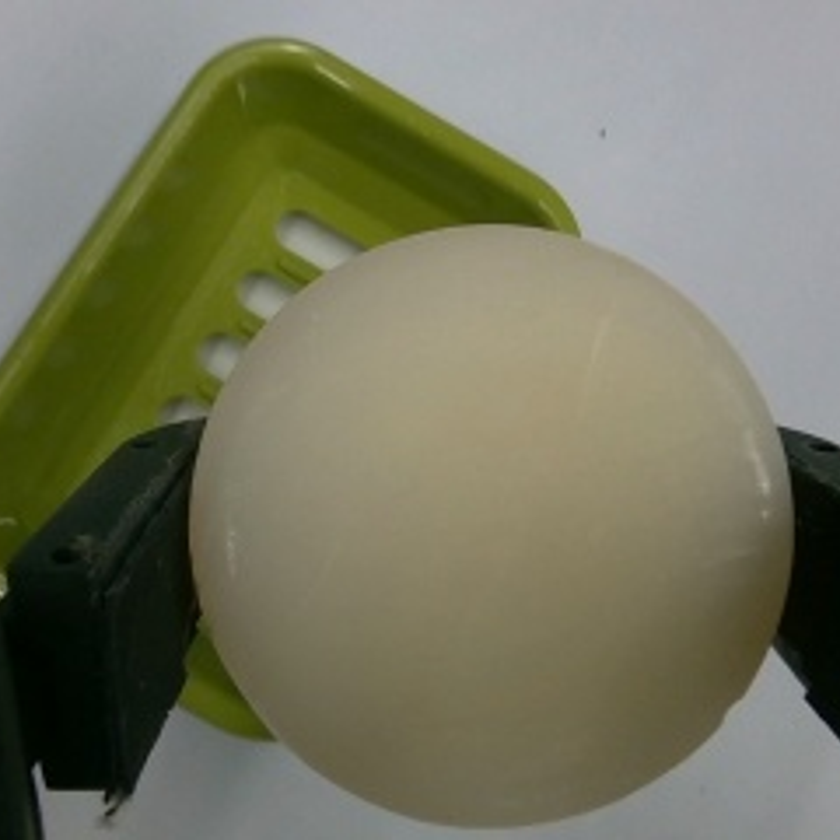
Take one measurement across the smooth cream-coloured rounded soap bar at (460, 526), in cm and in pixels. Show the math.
True size ≈ 6.2 cm
Edge pixels: (194, 526), (789, 526)
Size in pixels = 789 − 194 = 595 px
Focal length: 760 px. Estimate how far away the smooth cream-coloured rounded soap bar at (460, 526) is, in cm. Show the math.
Depth = focal length × true size / size in pixels = 760 × 6.2 / 595 = 7.9 cm
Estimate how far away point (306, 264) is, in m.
0.184
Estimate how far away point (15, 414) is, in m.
0.151
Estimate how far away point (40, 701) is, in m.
0.067
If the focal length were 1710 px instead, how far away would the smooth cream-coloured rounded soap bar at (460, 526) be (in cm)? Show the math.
Depth = focal length × true size / size in pixels = 1710 × 6.2 / 595 = 17.8 cm
